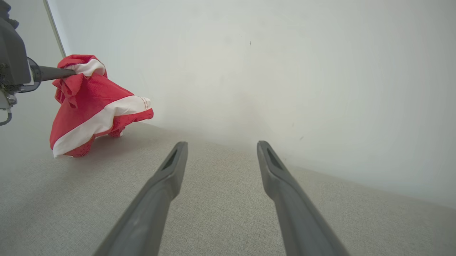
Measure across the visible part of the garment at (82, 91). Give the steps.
Real span ≈ 15.3 cm
Endpoints: (64, 58), (105, 134)
Apparent span = √((105 − 64)² + (134 − 58)²) = 86 px
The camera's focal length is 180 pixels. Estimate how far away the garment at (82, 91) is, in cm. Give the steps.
Distance = focal length × real span ÷ apparent span = 180 × 15.3 ÷ 86 = 32.0 cm
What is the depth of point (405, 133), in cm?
37.8
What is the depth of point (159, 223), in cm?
6.8
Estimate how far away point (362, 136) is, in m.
0.421
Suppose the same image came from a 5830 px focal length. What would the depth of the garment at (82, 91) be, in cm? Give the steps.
Distance = focal length × real span ÷ apparent span = 5830 × 15.3 ÷ 86 = 1037.2 cm
